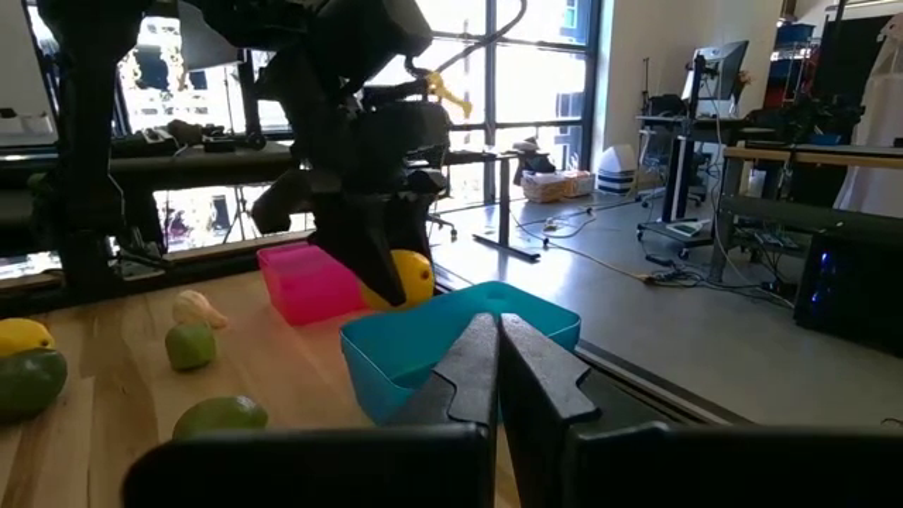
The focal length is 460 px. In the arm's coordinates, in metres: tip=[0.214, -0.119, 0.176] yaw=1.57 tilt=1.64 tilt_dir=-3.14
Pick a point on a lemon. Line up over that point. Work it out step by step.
Lemon: at (411, 275)
Spot straight below the gripper: below the picture
Offset right in the picture ~ -0.047 m
Offset up in the picture ~ 0.223 m
Picture right, in the arm's axes = (cos(yaw), sin(yaw)) = (cos(1.57), sin(1.57)) = (0.001, 1.000)
Picture up, in the arm's axes = (-sin(yaw), cos(yaw)) = (-1.000, 0.001)
Move = offset right * picture right + offset up * picture up = -0.047 * (0.001, 1.000) + 0.223 * (-1.000, 0.001) = (-0.223, -0.047) m
New position = tip + move = (0.214, -0.119) + (-0.223, -0.047) = (-0.009, -0.166) m
Distance to move = sqrt((-0.223)**2 + (-0.047)**2) = 0.228 m
Lined up before moving (within 0.02 m)? 0.228 >= 0.02, so no
